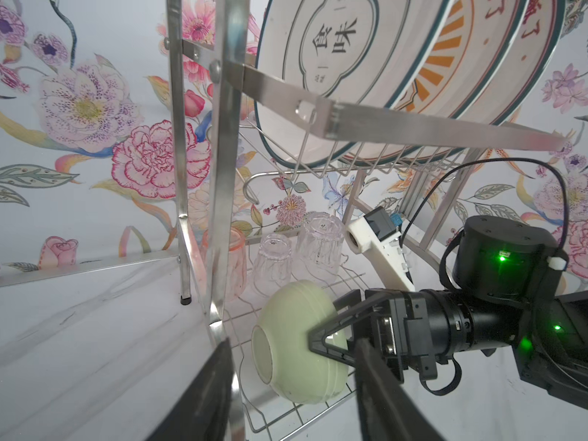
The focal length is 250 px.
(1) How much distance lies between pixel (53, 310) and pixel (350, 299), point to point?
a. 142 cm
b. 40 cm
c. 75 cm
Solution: b.
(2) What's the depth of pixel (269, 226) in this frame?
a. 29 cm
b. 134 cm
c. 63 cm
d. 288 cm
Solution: c.
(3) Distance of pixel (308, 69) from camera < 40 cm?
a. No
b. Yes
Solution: b.
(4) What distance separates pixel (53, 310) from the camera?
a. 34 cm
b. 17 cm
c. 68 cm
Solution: a.
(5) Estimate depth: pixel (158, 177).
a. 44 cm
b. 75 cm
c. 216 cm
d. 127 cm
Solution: a.
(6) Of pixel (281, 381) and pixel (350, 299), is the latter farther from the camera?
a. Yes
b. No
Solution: a.
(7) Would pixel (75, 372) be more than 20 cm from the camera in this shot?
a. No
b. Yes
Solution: b.
